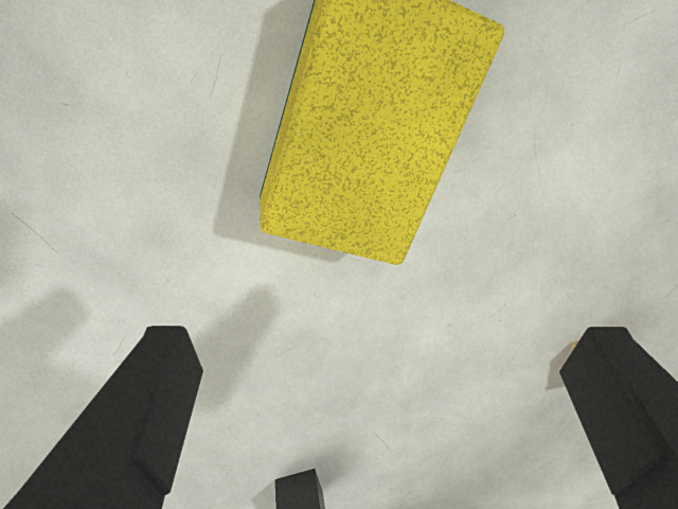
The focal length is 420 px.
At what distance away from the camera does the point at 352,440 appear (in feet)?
0.931

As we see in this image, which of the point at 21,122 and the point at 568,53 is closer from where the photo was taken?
the point at 21,122

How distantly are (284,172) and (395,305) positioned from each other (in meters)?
0.116

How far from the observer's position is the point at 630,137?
0.715ft

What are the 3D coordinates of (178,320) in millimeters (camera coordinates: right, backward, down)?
(-84, -221, 35)

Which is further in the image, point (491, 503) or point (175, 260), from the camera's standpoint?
point (491, 503)

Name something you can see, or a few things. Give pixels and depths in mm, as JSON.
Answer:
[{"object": "sponge", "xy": [373, 121], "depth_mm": 152}, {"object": "cube", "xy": [299, 491], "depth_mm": 277}]

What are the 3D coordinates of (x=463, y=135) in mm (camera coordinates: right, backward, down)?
(60, -202, -57)

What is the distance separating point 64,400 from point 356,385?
0.539ft

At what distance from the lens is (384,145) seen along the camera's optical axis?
15.7 cm

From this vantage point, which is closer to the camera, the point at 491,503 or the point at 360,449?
the point at 360,449

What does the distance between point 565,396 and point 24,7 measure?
0.366 m

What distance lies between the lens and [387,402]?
27.3 centimetres

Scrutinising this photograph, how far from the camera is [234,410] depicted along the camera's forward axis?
255mm

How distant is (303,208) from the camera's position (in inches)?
6.39

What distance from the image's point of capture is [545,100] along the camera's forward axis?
0.201m

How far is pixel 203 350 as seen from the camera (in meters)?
0.231

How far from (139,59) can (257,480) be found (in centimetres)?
26.0
